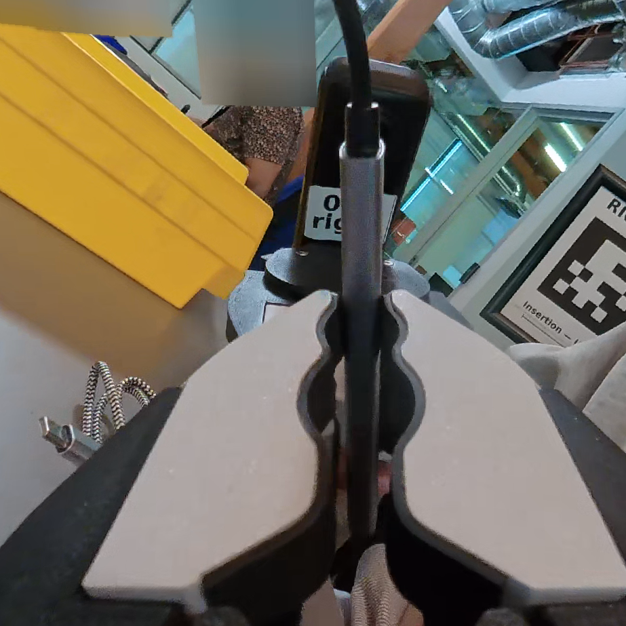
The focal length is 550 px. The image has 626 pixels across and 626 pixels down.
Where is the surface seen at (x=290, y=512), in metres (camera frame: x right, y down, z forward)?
(-0.002, 0.027, 0.072)

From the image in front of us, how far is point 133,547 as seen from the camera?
2.75 inches

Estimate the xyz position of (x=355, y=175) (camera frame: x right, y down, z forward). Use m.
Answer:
(0.010, -0.027, 0.110)

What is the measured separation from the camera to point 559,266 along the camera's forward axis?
0.861 m

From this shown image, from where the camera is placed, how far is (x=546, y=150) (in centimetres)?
418.1

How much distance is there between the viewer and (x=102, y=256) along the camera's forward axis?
0.390 metres

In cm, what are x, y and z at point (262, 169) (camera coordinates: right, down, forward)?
(-17.6, -57.5, 228.6)

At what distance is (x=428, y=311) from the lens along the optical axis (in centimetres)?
11.2

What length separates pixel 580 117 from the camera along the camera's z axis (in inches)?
136.28

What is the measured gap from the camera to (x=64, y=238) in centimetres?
37.5

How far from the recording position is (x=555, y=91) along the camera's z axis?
148.12 inches

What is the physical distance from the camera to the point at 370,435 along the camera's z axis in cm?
13.4
